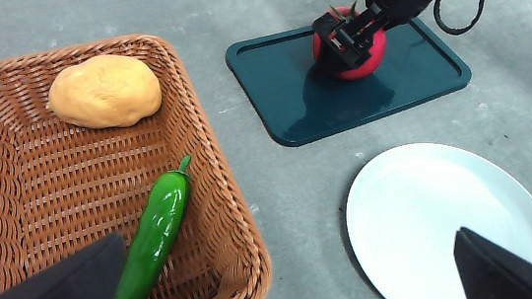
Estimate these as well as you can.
Toward which side of the frame must the tomato seen at <376, 50> be moved to get to the basket seen at <57, 184>? Say left or right.

Left

which direction should the gripper slide sideways so it gets farther from the plate seen at <416, 192>?

Left

Seen in this image, does the gripper lie right or left of the green pepper?

Right

vertically in the picture, does the basket seen at <57, 184> go down or up to reach the tomato seen at <376, 50>?

Up

Hey, in this wrist-cam shot, is the tomato seen at <376, 50> down or up from the green pepper?

Up

Would a 0.2 m advance along the gripper axis leave the fingertips short of the level of the basket seen at <57, 184>? True or false?

True

